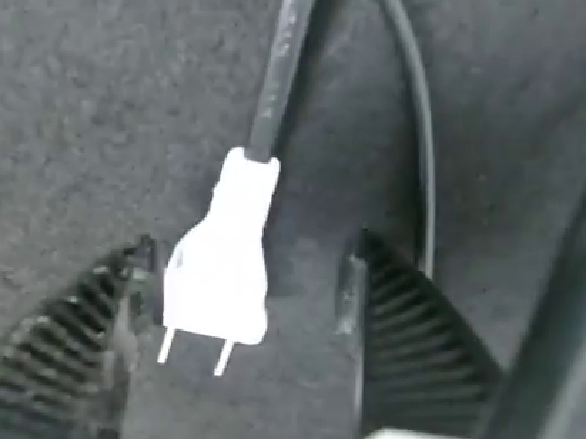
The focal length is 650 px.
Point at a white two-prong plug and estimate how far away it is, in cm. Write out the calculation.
Pixel: (214, 287)
Edges: (212, 336), (227, 154)
Size in pixels = sqrt((227 - 212)^2 + (336 - 154)^2) = 183 px
Actual size ≈ 3.5 cm
Distance = focal length * actual size / size in pixels = 650 * 3.5 / 183 = 12.4 cm
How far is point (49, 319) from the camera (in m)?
0.103
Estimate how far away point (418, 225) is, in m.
0.126
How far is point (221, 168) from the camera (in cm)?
12.3
